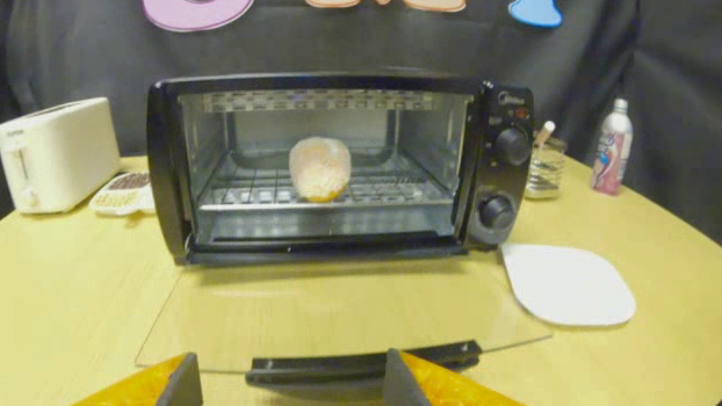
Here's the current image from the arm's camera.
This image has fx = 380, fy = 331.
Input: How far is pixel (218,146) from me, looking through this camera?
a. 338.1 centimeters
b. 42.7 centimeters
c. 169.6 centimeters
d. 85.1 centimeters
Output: b
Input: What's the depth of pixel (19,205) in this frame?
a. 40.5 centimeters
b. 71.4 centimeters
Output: a
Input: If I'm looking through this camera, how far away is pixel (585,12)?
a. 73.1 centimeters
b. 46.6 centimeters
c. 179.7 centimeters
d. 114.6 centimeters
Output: a
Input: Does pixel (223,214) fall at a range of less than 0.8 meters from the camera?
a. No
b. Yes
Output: b
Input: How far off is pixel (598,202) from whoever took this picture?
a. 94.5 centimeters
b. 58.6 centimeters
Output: b
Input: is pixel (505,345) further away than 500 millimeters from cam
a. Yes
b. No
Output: b
